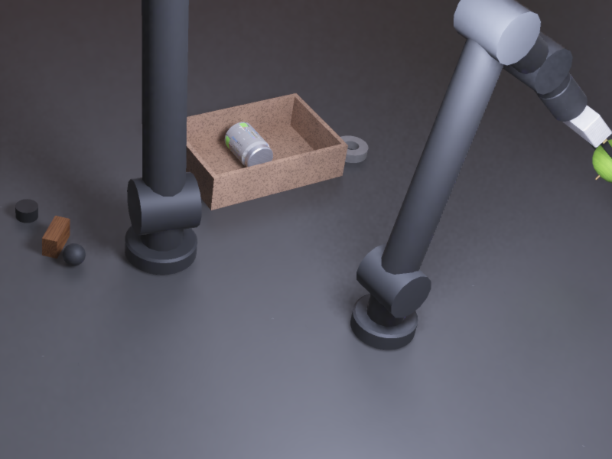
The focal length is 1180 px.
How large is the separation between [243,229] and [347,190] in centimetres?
25.5

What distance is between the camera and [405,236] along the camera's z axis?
1.897m

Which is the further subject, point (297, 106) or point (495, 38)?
point (297, 106)

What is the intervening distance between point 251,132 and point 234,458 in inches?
30.56

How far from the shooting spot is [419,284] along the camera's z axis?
1.940 m

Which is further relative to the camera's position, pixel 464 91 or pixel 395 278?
pixel 395 278

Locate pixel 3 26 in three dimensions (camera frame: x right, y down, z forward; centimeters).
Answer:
(-68.0, -45.7, 265.3)

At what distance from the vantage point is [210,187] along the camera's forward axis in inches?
87.03

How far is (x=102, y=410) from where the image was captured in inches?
71.48

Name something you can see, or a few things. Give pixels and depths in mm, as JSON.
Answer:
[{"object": "block", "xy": [56, 237], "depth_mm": 2056}, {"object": "cap", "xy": [27, 210], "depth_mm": 2126}]

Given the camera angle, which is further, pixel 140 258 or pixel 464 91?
pixel 140 258

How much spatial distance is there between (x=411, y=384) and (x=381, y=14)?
4.153 ft

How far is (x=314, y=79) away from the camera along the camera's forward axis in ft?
8.704

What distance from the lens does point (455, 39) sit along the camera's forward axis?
9.463ft

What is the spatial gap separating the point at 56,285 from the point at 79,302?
0.188 feet

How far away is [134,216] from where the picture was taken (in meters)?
2.042

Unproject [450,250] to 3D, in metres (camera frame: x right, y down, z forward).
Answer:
(0.275, 0.040, 2.237)

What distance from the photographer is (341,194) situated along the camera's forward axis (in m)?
2.329
